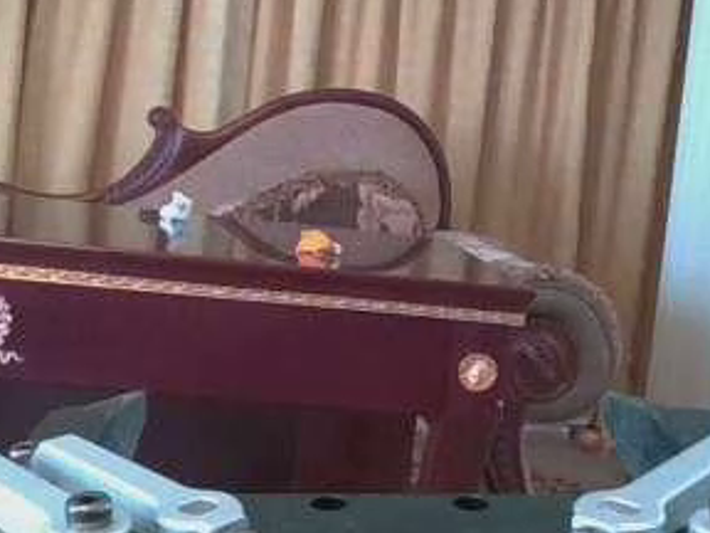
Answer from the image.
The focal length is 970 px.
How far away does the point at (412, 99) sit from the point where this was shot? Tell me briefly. Approximately 3.22 meters.
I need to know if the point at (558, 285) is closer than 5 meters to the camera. yes
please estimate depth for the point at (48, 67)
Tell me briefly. Estimated at 3.04 meters.
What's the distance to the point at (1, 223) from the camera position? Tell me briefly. 1.08 meters, roughly.
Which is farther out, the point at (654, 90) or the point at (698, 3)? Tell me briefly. Farther: the point at (654, 90)
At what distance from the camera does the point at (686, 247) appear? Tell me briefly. 2.82 meters or so.
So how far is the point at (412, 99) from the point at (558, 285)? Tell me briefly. Approximately 1.50 meters.
